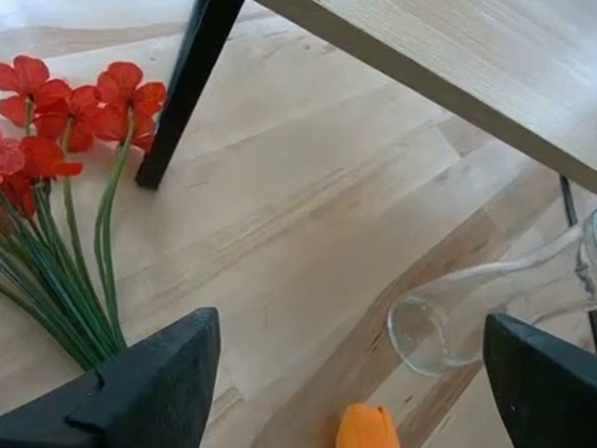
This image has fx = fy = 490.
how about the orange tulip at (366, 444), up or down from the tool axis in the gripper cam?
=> down
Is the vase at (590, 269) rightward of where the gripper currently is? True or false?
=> true
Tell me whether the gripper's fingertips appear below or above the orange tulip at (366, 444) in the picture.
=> above
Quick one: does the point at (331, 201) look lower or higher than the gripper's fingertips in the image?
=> higher
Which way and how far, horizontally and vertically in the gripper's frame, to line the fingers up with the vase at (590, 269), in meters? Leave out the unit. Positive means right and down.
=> 0.122, 0.034
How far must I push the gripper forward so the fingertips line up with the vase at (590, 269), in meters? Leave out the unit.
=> 0.123
